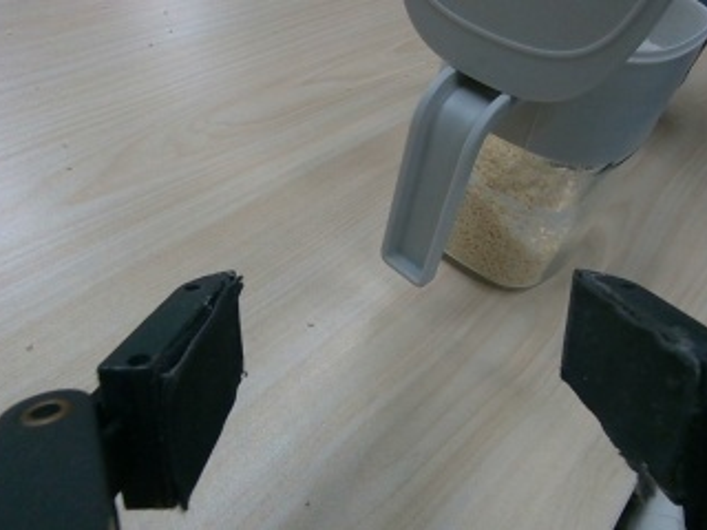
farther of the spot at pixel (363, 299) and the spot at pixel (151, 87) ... the spot at pixel (151, 87)
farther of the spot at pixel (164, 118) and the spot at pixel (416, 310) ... the spot at pixel (164, 118)
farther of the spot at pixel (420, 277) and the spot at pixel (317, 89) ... the spot at pixel (317, 89)
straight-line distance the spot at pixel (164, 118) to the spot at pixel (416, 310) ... 179 mm
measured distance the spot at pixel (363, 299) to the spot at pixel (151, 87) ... 196 mm
